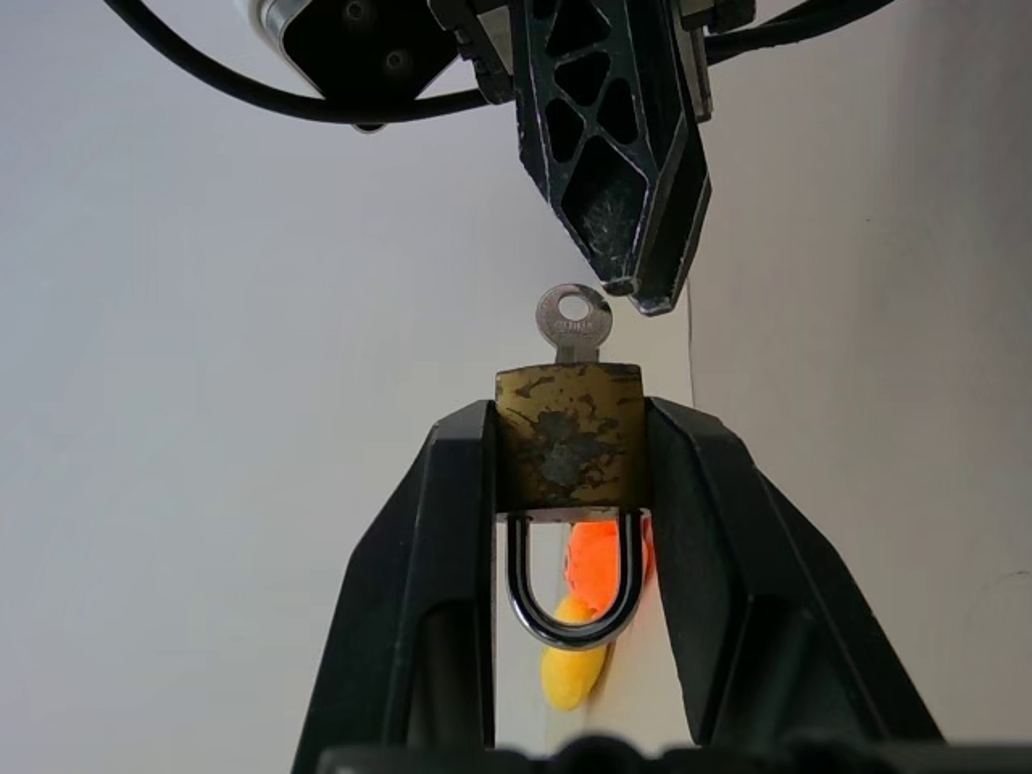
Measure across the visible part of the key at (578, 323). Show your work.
True size: about 1.2 cm
Endpoints: (537, 323), (611, 323)
Size in pixels = 611 - 537 = 74 px
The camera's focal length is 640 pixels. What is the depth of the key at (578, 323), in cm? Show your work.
Depth = focal length * true size / size in pixels = 640 * 1.2 / 74 = 10.4 cm
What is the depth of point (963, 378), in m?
0.174
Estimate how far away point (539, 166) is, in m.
0.094
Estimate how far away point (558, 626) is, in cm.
10.1
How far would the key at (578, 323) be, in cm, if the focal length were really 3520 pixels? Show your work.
Depth = focal length * true size / size in pixels = 3520 * 1.2 / 74 = 57.1 cm
